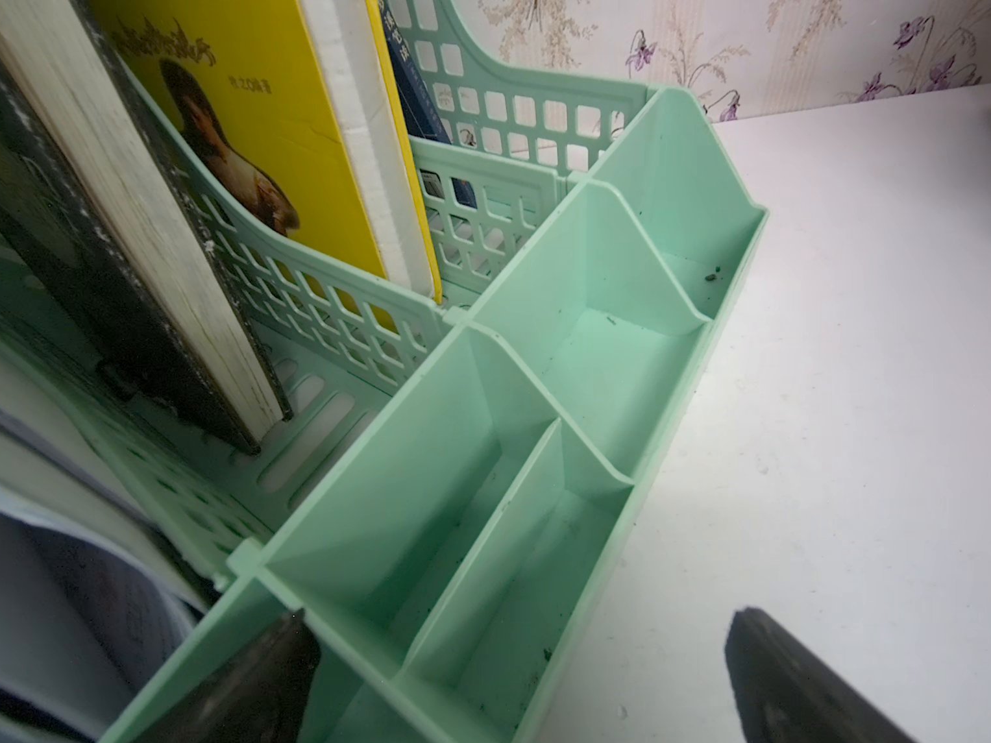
What tool-frame translation puts the tip on the mint-green file rack @ x=649, y=270? right 0.053m, up 0.046m, forward 0.121m
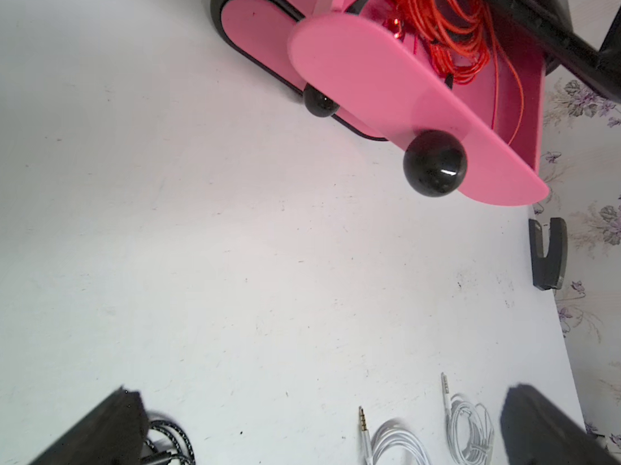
What tool-frame translation puts the tip on the top pink drawer @ x=378, y=90? right 0.023m, up 0.050m, forward 0.105m
